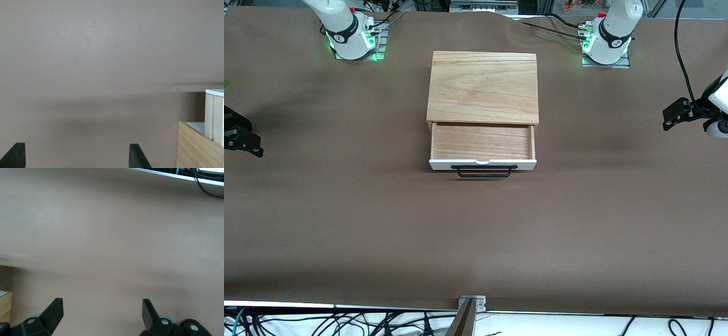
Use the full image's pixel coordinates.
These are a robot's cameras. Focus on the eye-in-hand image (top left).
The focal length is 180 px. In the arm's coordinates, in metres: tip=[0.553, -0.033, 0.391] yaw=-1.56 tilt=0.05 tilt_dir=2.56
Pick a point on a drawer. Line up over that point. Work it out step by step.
Drawer: at (215, 120)
Going straight down, the gripper lands at: (89, 84)
Error right in the picture ≈ 0.305 m
Error up in the picture ≈ -0.070 m
Picture right, in the arm's axes = (cos(yaw), sin(yaw)) = (cos(-1.56), sin(-1.56)) = (0.011, -1.000)
Picture up, in the arm's axes = (-sin(yaw), cos(yaw)) = (1.000, 0.011)
Move = error right × picture right + error up × picture up = 0.305 × (0.011, -1.000) + (-0.070) × (1.000, 0.011) = (-0.067, -0.306) m
Goal = tip + move = (0.553, -0.033) + (-0.067, -0.306) = (0.486, -0.339) m
Distance to move = √((-0.067)² + (-0.306)²) = 0.313 m
Lined up before the move (within 0.02 m)? 0.313 ≥ 0.02, so no
